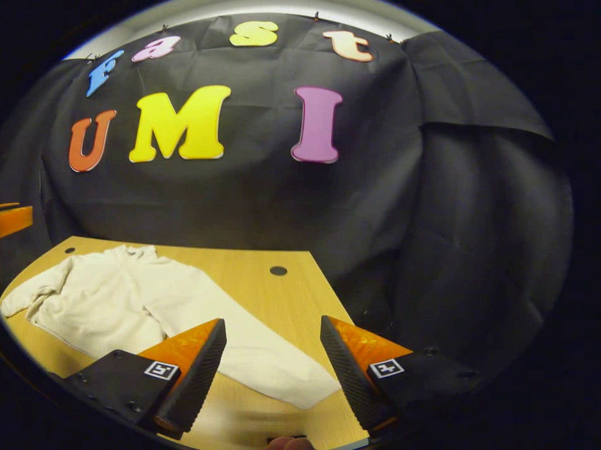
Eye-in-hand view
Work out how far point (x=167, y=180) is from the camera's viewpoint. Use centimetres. 54.3 cm.
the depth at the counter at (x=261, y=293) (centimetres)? 46.6 cm.
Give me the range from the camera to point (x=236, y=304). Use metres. 0.405 m.
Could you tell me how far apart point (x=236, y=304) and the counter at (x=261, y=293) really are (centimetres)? 7.8 cm.
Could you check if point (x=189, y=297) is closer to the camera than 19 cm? No.
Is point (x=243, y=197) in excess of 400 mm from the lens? Yes.
